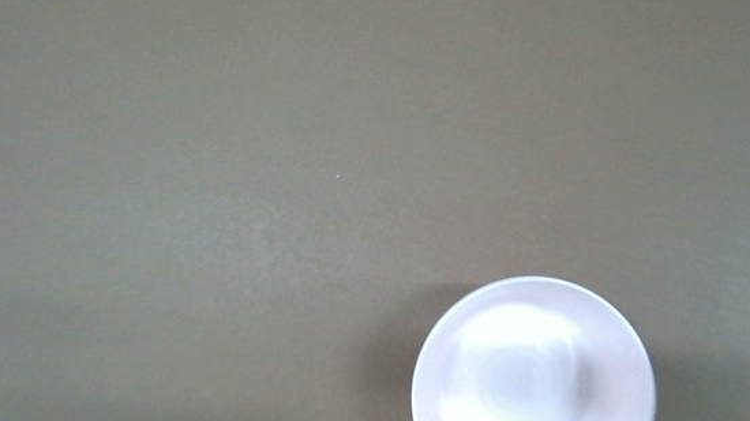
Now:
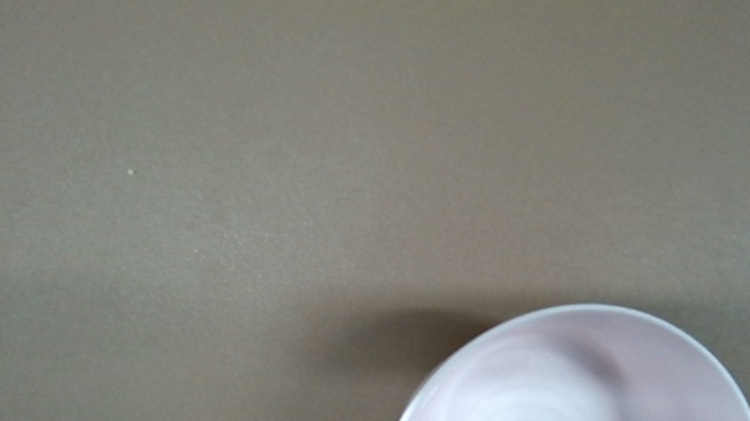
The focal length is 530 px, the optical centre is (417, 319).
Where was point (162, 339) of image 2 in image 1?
[349, 285]
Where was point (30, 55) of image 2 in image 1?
[284, 103]
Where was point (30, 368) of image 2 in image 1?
[265, 298]
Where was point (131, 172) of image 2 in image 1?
[338, 177]
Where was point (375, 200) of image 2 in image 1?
[491, 203]
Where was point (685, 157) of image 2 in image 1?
[696, 185]
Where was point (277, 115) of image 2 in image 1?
[432, 146]
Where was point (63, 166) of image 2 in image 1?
[296, 172]
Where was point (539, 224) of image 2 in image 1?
[597, 224]
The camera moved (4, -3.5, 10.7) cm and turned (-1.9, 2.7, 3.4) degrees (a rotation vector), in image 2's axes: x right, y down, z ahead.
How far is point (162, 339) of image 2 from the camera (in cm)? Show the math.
In image 1: (349, 285)
Lens distortion: small
Corrected for the turn = (349, 285) rotated by (1.9, -2.7, -3.4) degrees = (321, 272)
Parallax in x = 321 - 162 = 159 px
Pixels from centre = 321 - 417 = -96 px
Depth = (focal length * move right - pixels from centre * move ahead) / parallax = (530 * 4 - (-96) * 10.7) / 159 = (2120 - (-1027.2)) / 159 = 3147.2 / 159 = 19.8 cm
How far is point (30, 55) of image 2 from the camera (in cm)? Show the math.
In image 1: (284, 103)
Lens distortion: small
Corrected for the turn = (284, 103) rotated by (1.9, -2.7, -3.4) degrees = (241, 88)
Parallax in x = 241 - 30 = 211 px
Pixels from centre = 241 - 417 = -176 px
Depth = (focal length * move right - pixels from centre * move ahead) / parallax = (530 * 4 - (-176) * 10.7) / 211 = (2120 - (-1883.2)) / 211 = 4003.2 / 211 = 19.0 cm
